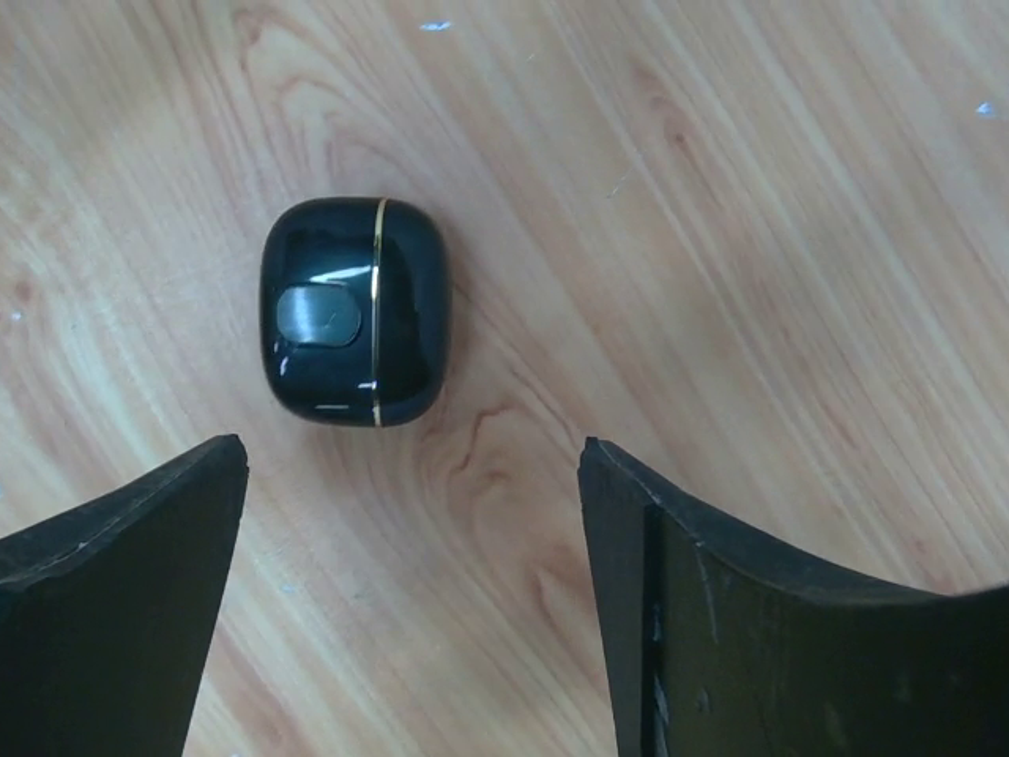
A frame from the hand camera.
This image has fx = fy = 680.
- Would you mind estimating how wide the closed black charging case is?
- 4.3 cm
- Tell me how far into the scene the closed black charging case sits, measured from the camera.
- 14.9 cm
